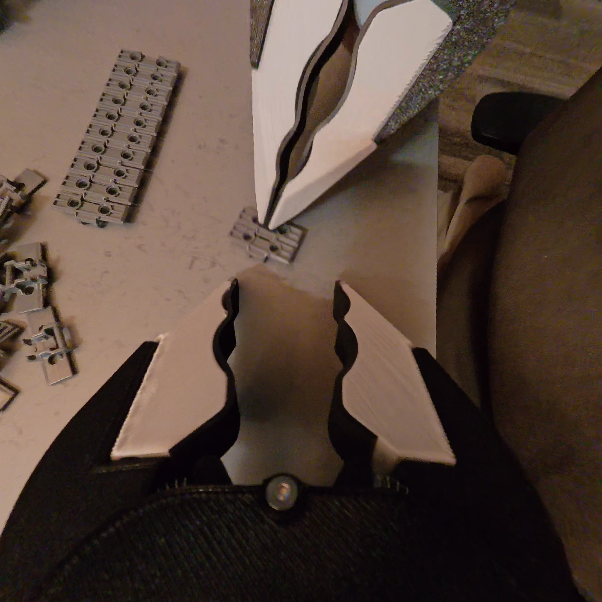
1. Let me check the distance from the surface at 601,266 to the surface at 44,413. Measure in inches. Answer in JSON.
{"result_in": 10.8}
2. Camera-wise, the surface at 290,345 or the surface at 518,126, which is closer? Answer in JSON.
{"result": "surface at 290,345"}
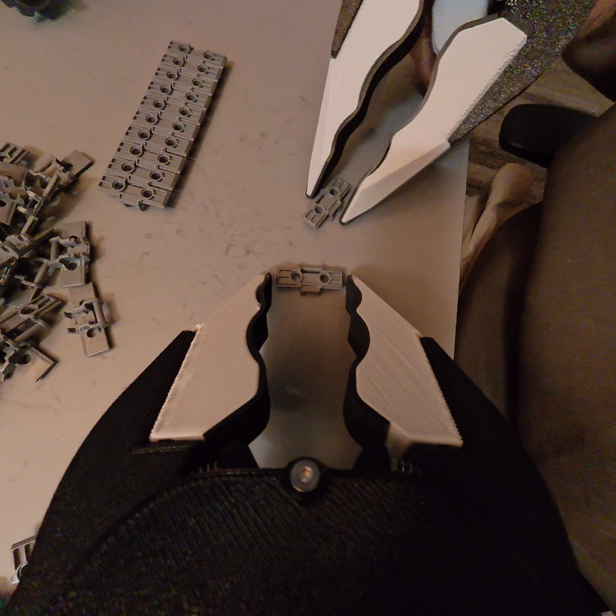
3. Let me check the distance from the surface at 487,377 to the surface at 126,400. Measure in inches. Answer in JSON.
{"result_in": 7.7}
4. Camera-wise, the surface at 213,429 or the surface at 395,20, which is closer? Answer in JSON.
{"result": "surface at 213,429"}
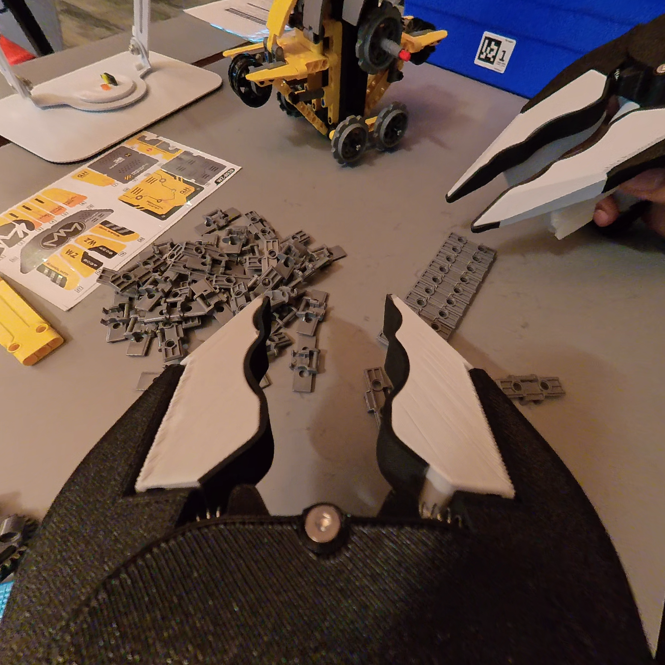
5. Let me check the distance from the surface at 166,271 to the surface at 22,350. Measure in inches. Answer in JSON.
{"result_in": 3.6}
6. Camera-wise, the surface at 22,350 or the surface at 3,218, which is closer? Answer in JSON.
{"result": "surface at 22,350"}
